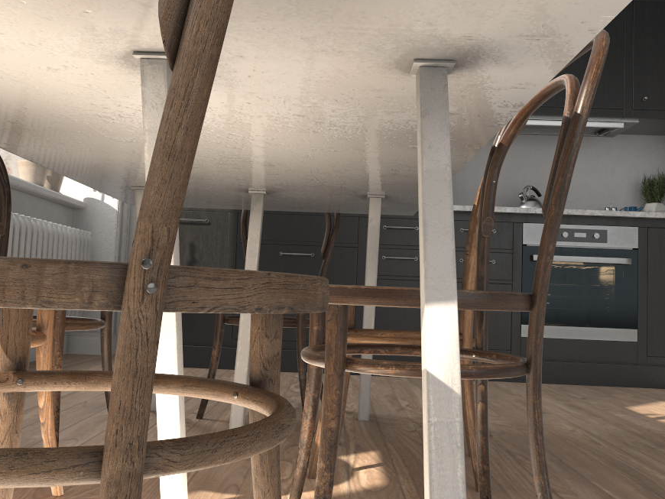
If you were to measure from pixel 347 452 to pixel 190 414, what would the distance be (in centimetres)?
69

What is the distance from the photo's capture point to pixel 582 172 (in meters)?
4.39

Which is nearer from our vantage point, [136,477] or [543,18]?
[136,477]

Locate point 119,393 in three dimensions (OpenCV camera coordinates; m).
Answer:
(-0.12, 0.08, 0.38)

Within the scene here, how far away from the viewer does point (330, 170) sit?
1730 mm

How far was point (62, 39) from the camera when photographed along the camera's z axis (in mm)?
861

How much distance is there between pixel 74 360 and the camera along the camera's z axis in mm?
3819

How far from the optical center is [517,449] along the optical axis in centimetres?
202

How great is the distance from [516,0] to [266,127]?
667 millimetres

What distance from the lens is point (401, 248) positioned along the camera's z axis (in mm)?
3754

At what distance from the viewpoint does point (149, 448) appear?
0.41 metres

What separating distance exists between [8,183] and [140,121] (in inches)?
36.8

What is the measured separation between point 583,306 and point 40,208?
3.05 m

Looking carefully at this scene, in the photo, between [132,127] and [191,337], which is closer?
[132,127]

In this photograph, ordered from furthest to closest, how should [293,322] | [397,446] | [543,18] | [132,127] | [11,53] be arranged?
[293,322] > [397,446] > [132,127] > [11,53] > [543,18]

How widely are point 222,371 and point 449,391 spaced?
2.99m

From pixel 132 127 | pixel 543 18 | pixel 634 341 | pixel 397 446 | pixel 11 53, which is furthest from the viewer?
pixel 634 341

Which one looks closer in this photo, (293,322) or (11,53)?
(11,53)

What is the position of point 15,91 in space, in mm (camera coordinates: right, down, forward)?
(-524, -262, 1103)

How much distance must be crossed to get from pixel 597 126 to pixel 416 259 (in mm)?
1374

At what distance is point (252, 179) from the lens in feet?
6.28

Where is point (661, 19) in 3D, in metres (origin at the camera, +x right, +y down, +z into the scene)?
(1.93, -1.35, 4.04)

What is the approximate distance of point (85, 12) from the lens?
2.54ft
